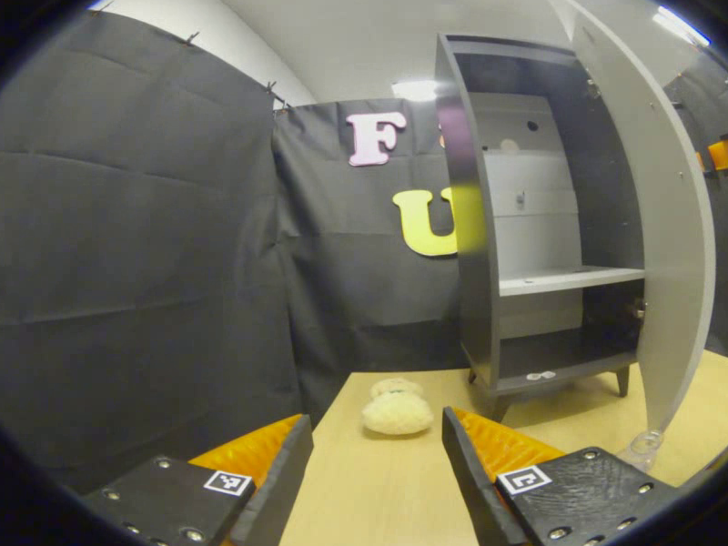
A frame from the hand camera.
Tell which is farther away: point column 451, row 356 or point column 446, row 83.
point column 451, row 356
Tell which is farther away: point column 206, row 274 or point column 483, row 239.
point column 206, row 274
Tell which is farther away: point column 569, row 268 or point column 203, row 109.
point column 203, row 109
